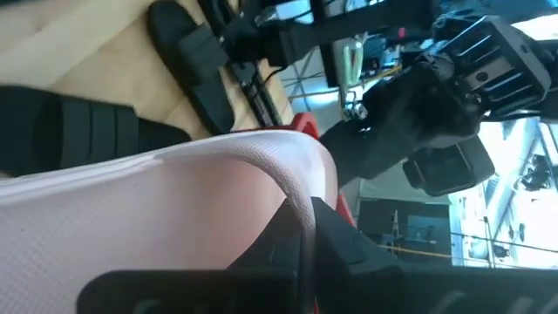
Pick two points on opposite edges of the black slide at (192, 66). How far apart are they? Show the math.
Physical span: about 9.6 cm
Endpoints: (174, 78), (221, 47)
Span in pixels = sqrt((221 - 174)^2 + (78 - 47)^2) = 56 px
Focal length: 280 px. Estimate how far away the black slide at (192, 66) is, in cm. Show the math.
Depth = focal length * physical span / span in pixels = 280 * 9.6 / 56 = 48.0 cm
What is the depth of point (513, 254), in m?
3.532
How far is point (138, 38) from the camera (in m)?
0.413
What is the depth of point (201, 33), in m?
0.457
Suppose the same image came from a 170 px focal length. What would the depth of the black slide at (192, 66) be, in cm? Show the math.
Depth = focal length * physical span / span in pixels = 170 * 9.6 / 56 = 29.1 cm
